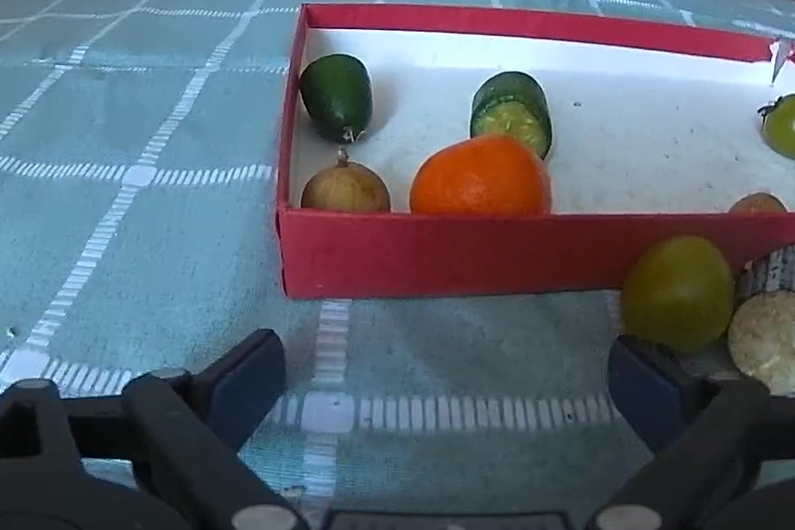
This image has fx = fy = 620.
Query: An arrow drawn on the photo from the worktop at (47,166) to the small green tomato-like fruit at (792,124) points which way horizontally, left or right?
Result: right
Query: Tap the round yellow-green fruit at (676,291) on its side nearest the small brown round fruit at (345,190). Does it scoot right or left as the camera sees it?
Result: right
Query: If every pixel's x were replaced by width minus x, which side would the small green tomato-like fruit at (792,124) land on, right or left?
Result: left
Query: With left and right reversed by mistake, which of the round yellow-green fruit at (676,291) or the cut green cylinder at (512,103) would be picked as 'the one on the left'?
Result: the round yellow-green fruit
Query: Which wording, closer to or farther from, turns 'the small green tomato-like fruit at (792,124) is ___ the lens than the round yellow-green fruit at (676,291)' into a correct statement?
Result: farther from
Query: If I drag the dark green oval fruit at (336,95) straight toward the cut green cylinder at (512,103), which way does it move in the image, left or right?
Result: right
